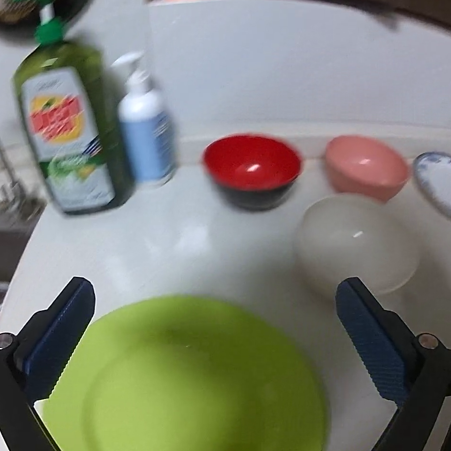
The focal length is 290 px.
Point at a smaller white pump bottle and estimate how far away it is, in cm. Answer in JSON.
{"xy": [145, 125], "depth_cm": 32.6}
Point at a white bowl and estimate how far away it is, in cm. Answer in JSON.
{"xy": [356, 244], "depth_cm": 29.6}
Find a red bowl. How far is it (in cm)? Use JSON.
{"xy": [251, 169], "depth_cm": 37.6}
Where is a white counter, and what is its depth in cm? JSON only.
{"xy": [171, 239], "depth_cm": 31.8}
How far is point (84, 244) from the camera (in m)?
0.31
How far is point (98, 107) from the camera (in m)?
0.28
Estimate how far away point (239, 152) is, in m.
0.37
